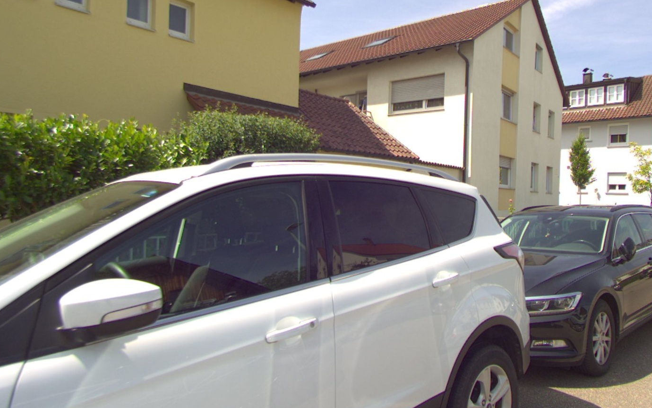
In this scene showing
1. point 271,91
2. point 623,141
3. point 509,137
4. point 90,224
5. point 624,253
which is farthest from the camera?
point 623,141

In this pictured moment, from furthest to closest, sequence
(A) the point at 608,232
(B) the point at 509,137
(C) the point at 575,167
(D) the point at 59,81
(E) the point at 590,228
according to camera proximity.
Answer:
1. (C) the point at 575,167
2. (B) the point at 509,137
3. (D) the point at 59,81
4. (E) the point at 590,228
5. (A) the point at 608,232

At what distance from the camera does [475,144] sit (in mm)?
16294

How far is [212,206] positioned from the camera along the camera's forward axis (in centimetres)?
180

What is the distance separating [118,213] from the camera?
163cm

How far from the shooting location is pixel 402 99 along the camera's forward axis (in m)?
18.2

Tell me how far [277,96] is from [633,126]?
1017 inches

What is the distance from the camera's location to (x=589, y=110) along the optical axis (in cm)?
2990

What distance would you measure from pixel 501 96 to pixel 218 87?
1176 centimetres

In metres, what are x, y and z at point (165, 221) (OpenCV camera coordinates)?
(-0.55, 0.06, 1.63)

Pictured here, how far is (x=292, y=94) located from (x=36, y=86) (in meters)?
5.72

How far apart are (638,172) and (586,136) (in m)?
3.50

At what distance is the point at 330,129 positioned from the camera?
12387mm

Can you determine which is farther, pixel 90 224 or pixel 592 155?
pixel 592 155

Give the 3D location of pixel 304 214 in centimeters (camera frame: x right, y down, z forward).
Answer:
(-10, 5, 210)

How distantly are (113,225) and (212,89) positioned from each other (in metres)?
9.65

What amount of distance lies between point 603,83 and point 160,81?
98.2 feet

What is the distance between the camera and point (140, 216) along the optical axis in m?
1.49

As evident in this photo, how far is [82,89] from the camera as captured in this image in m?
8.85

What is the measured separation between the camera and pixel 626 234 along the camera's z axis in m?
4.94

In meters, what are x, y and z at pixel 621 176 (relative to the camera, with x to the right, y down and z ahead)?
(18.48, -1.68, 28.52)

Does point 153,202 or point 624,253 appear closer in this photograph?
point 153,202

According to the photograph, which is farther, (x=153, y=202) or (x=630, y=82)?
(x=630, y=82)
